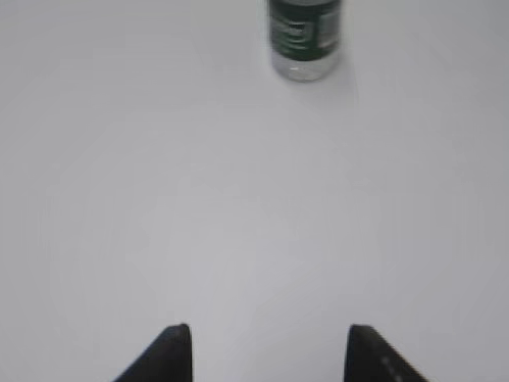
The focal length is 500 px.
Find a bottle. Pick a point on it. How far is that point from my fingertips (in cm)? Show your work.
Where the fingertips would meet: pixel (267, 374), depth ≈ 12.0 cm
Bottle: pixel (304, 26), depth ≈ 36.5 cm
Ahead = object depth - fingertip depth = 36.5 - 12.0 = 24.5 cm
Right of the fingertips ≈ 3.2 cm
Down from the fingertips ≈ -18.0 cm
Straight-line distance = √(ahead² + right² + down²) = √(24.5² + 3.2² + (-18.0)²) = 30.6 cm
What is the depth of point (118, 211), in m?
0.366
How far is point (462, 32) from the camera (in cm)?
43.7
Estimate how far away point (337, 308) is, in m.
0.329
